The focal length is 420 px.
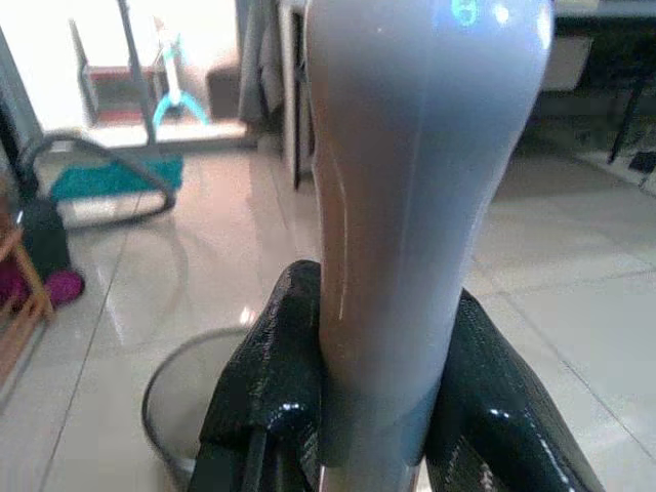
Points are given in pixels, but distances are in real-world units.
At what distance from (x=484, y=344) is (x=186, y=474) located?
577mm

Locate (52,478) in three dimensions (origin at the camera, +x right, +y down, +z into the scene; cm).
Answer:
(-47.6, 39.9, 70.5)

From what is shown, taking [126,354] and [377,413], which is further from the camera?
[126,354]

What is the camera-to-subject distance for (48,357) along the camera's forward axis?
0.890 meters

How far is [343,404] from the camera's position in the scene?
65mm

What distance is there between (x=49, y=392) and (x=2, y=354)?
13.3 cm

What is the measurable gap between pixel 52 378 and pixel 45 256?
27.7 cm

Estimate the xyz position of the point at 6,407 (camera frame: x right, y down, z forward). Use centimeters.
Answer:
(-62.9, 31.6, 80.0)

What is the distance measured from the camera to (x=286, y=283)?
0.246 ft

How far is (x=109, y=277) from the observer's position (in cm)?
110.2

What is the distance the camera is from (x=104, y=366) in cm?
87.5

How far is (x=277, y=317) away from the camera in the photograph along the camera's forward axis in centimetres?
6.8

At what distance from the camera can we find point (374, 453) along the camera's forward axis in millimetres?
69

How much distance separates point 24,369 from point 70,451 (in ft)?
0.790

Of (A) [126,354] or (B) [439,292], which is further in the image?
(A) [126,354]

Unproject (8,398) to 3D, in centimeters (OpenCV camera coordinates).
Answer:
(-63.5, 30.3, 81.3)

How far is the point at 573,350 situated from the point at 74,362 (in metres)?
1.098

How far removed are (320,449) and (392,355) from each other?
2.5 centimetres

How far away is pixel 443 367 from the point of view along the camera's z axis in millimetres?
65

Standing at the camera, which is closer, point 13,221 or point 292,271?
point 292,271

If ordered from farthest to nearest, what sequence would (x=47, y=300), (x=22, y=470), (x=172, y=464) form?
1. (x=47, y=300)
2. (x=22, y=470)
3. (x=172, y=464)

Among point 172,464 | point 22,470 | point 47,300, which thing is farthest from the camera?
point 47,300

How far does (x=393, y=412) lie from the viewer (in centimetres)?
6.3
